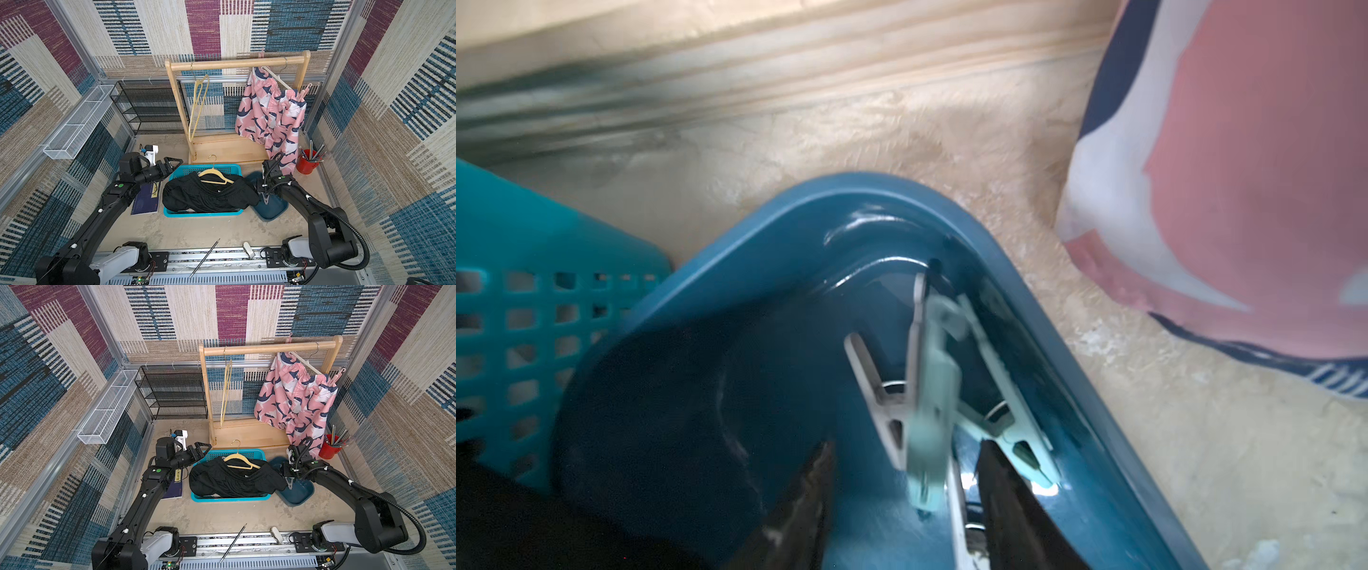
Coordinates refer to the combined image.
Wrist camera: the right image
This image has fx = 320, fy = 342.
Need to know: does aligning with the dark blue tray at (802, 208) require a leftward move of the jaws? Format: JSON
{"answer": true}
Estimate the camera's range to the dark blue tray at (802, 208). Measure in centimeters. Format: JSON
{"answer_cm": 9.2}
by how far is the dark blue tray at (802, 208) above or below the gripper axis in the wrist cam image
Measure in centimeters. Format: JSON Positive means up.
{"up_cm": 6.5}
